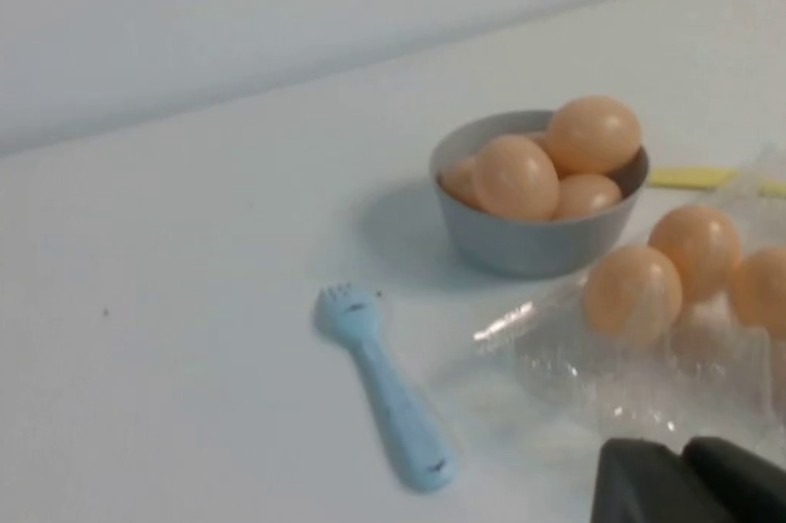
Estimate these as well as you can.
(1) Tell me how far into the scene the egg at column 631, row 292 sits, measured from the camera. I need it in cm.
Solution: 40.9 cm
(2) Give me the range from the camera to the box at column 566, row 374. I need it in cm.
Solution: 44.2 cm
(3) Can I get the width of the egg at column 631, row 292 (cm)?
Solution: 4.2 cm
